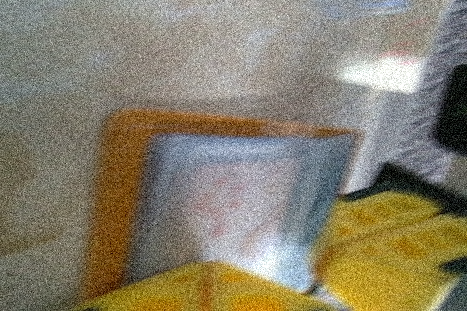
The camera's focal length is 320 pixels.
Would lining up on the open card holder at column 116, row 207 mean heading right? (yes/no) no
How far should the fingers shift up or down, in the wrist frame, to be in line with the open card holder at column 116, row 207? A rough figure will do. 3 cm up.
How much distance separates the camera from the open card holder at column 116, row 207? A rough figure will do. Somewhere near 7 cm.
